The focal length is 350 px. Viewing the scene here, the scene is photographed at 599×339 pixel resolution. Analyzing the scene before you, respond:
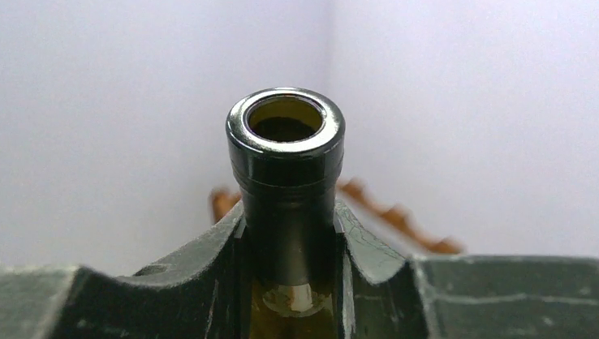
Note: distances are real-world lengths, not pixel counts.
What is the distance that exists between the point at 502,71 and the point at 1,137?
2.371 ft

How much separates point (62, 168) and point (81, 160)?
1.10 inches

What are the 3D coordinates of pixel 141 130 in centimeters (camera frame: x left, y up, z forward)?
(26.2, 6.6, 59.1)

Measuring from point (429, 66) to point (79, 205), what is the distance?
2.104 feet

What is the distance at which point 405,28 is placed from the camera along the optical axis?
2.091 feet

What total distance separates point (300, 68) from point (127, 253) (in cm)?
50.3

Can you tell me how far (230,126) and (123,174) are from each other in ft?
1.914

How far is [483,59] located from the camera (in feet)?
1.796

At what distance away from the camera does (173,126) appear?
62.3 centimetres

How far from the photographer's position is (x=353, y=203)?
0.628m

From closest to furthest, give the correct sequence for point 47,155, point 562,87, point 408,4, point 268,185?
point 268,185
point 562,87
point 47,155
point 408,4

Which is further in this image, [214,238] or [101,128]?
[101,128]

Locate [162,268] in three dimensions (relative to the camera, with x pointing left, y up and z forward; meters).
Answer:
(0.030, -0.021, 0.078)

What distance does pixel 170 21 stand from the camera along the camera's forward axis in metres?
0.546

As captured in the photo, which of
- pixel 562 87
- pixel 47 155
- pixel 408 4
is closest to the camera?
pixel 562 87

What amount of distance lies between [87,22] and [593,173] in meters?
0.733

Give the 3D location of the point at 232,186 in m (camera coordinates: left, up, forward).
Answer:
(0.144, -0.035, 0.767)

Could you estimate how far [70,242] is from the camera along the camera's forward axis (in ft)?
1.951

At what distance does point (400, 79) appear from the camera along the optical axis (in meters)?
0.679

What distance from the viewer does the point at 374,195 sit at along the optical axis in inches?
33.08

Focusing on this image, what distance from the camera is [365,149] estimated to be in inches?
32.08

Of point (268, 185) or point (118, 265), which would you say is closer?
point (268, 185)
